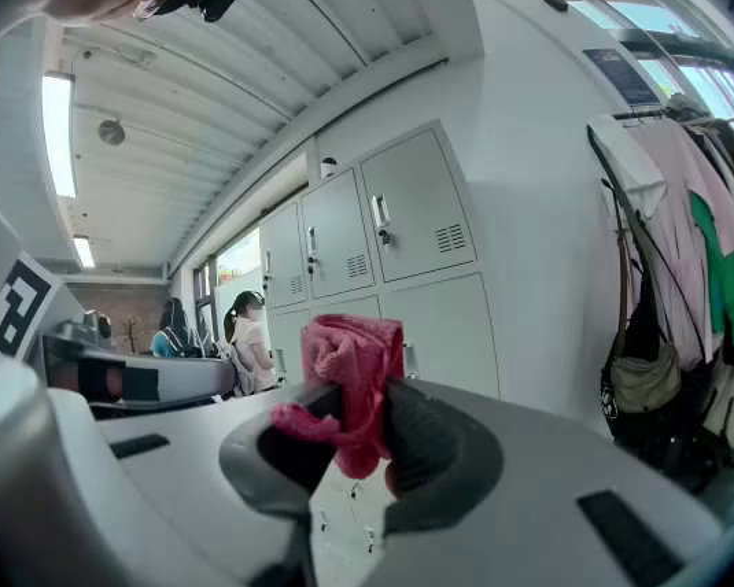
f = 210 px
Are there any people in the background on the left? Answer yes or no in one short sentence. Yes, there are people in the background on the left.
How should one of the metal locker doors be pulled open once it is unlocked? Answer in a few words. Pull it by its handle.
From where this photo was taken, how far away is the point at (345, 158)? The depth is 117.8 cm.
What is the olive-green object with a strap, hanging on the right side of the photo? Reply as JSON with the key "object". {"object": "bag"}
